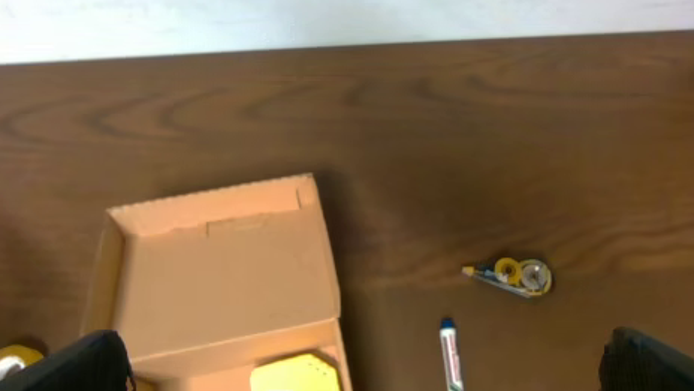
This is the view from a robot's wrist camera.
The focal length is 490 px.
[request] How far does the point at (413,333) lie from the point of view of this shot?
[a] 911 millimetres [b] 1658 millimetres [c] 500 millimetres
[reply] c
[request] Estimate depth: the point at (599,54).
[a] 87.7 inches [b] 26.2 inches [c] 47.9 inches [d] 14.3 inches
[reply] b
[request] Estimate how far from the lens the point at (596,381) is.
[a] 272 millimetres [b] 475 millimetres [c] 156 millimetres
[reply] b
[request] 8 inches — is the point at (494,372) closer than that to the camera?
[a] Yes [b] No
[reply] b
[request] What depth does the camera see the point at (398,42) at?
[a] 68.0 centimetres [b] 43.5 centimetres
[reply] a
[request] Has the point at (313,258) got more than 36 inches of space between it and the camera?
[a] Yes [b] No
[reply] b
